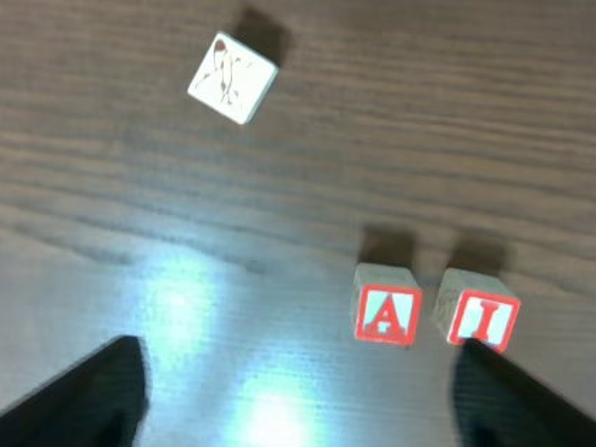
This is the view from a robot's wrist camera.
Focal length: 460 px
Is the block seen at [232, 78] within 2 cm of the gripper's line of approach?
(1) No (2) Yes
1
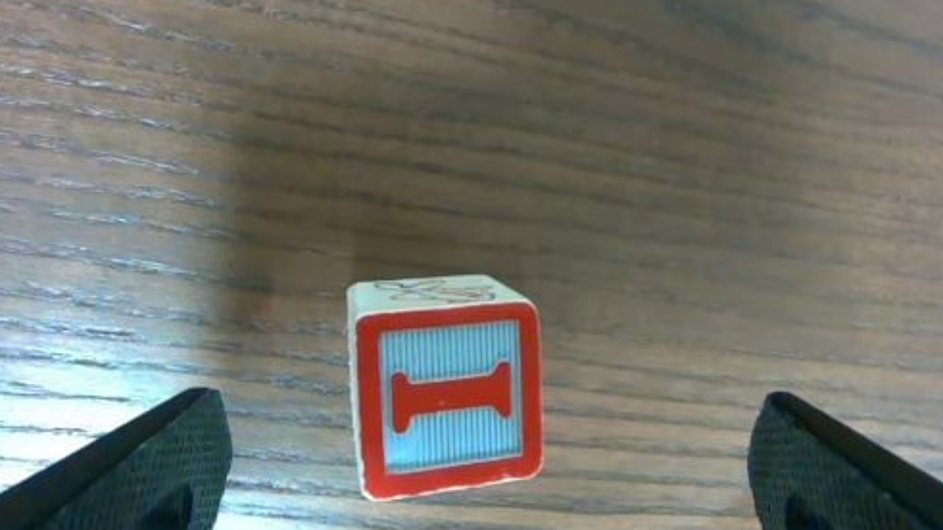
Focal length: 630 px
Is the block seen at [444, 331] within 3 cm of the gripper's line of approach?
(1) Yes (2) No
1
